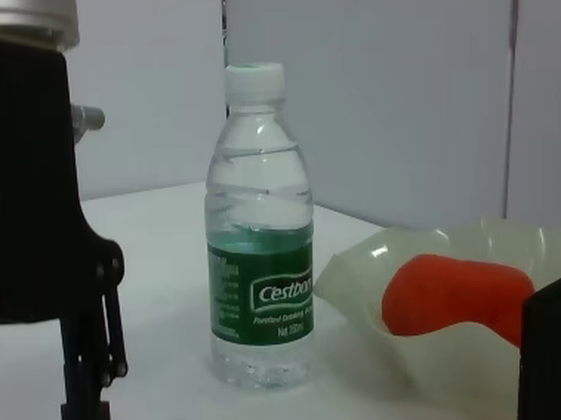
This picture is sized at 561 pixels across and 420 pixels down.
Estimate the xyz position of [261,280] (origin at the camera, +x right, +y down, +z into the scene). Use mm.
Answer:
(-10, 37, 476)

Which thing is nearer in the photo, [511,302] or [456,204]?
[511,302]

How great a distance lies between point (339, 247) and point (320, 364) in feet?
0.787

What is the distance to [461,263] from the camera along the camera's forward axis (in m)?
0.509

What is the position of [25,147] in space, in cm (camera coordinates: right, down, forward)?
(-8.9, -2.2, 31.0)

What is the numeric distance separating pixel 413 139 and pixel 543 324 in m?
0.471

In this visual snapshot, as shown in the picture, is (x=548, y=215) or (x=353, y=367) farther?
(x=548, y=215)

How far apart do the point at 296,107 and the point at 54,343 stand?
421 millimetres

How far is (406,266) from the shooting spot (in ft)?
1.688

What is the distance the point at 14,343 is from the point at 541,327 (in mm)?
369

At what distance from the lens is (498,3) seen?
675 millimetres

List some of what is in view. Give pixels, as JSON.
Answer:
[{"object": "fruit plate", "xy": [395, 268]}]

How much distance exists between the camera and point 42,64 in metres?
0.318

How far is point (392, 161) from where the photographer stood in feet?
2.634

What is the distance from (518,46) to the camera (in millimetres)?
666

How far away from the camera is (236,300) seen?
482 mm

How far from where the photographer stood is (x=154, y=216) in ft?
2.874

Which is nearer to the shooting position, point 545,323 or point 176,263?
point 545,323
